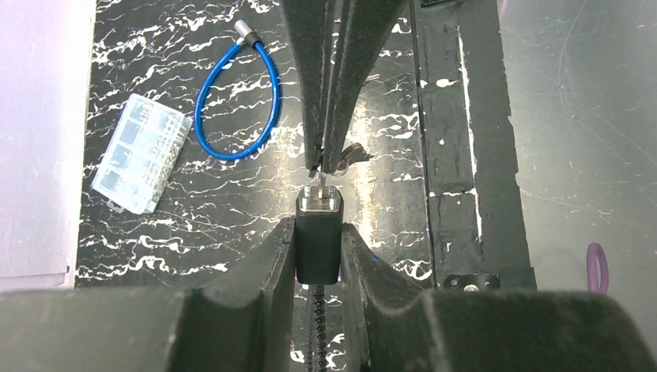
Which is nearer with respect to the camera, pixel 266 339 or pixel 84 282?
pixel 266 339

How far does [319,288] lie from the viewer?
0.136 meters

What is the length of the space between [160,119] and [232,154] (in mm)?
158

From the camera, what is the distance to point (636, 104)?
0.432 metres

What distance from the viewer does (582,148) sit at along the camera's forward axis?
443mm

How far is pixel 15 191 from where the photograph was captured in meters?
0.621

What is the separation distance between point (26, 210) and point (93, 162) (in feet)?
0.479

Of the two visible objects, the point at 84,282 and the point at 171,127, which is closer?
the point at 171,127

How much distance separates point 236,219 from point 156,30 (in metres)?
0.458

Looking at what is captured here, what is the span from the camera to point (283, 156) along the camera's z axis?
575mm

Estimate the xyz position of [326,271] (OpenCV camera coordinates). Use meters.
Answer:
(-0.001, 0.033, 0.131)

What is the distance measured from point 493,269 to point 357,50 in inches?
17.41

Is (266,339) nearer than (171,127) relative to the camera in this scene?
Yes

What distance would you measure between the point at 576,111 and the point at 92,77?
922mm

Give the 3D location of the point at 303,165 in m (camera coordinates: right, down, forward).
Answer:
(-0.040, -0.034, 0.562)

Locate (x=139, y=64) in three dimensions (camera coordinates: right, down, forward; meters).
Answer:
(-0.401, -0.257, 0.714)

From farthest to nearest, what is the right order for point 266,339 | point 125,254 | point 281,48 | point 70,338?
point 125,254
point 281,48
point 266,339
point 70,338

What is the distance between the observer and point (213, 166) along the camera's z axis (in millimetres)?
616

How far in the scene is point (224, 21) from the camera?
65.9 centimetres

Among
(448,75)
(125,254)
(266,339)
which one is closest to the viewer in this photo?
(266,339)

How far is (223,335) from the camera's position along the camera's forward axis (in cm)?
4.9

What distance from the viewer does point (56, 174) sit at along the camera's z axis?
2.278 ft

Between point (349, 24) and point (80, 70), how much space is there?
902 millimetres
